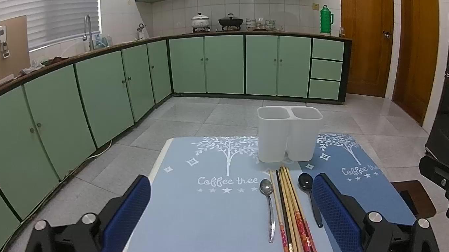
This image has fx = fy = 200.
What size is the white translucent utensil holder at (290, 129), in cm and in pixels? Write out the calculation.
Physical size ≈ 13.3 cm
Edges: (290, 106), (290, 159)
Size in the image = 159 − 106 = 53 px
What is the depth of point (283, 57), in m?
2.044
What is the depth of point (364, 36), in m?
2.148
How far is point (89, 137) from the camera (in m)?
1.231
